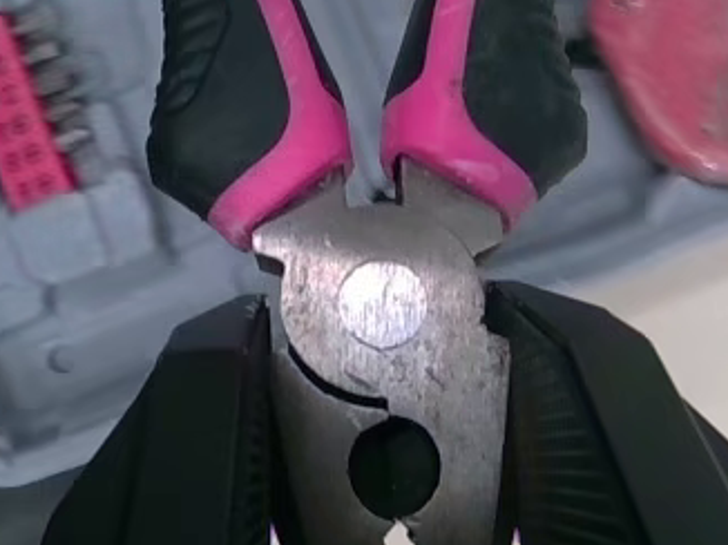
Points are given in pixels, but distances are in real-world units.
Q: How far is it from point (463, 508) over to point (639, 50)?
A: ~5.7 inches
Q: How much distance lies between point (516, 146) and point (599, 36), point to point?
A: ~5.1 inches
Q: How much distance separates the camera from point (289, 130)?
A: ~3.3 inches
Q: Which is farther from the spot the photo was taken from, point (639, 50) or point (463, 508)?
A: Point (639, 50)
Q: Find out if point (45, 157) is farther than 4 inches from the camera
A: Yes
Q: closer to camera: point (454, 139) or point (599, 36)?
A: Point (454, 139)
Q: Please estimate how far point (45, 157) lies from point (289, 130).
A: ~5.5 inches
